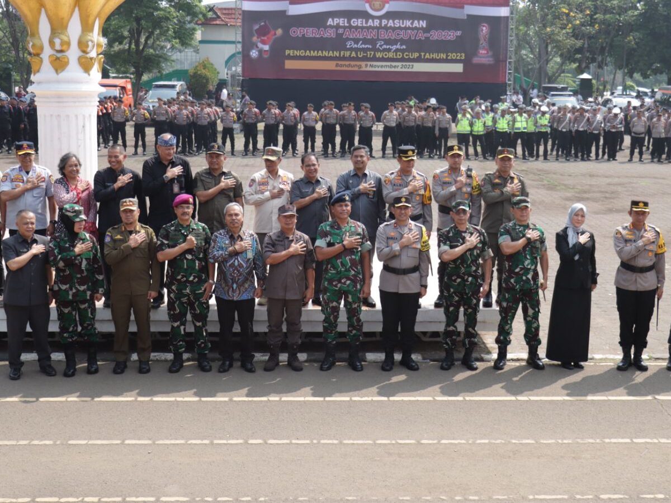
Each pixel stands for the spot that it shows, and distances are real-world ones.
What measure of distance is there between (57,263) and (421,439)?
3.51m

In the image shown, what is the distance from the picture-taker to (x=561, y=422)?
7226 mm

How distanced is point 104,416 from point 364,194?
11.4 ft

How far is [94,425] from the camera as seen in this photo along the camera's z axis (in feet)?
23.2

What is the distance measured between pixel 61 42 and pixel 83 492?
5.98 meters

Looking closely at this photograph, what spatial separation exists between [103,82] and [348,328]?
34011mm

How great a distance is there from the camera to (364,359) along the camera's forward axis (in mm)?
8918

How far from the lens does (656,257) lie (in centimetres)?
848

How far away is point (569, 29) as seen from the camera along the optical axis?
4912 cm

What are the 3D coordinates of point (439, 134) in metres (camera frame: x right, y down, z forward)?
(3.07, -3.47, 27.59)

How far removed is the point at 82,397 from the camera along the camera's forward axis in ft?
25.3

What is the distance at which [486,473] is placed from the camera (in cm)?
623

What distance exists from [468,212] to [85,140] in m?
4.65

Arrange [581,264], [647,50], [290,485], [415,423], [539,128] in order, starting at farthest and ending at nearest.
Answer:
[647,50], [539,128], [581,264], [415,423], [290,485]

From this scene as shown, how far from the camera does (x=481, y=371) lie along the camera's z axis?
8564 mm

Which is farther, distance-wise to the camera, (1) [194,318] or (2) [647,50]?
(2) [647,50]

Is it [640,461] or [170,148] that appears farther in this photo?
[170,148]

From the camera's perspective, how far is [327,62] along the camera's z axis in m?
34.5

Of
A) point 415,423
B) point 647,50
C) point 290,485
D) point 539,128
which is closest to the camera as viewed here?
point 290,485

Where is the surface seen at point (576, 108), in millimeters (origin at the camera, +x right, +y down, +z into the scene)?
(7798, -4647, 30103)

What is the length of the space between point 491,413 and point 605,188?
15363mm

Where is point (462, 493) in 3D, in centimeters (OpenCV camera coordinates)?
(80, 154, 592)

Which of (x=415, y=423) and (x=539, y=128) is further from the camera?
(x=539, y=128)
